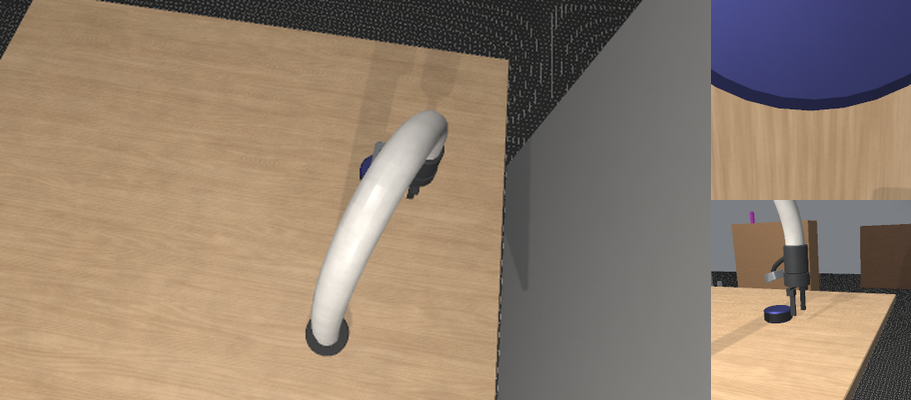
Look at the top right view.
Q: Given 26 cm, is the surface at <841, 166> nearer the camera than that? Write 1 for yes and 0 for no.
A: 1
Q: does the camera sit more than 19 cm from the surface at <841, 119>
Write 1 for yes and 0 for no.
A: 0
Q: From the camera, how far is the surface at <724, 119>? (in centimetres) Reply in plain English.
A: Measured from the camera, the surface at <724, 119> is 12.8 cm away.
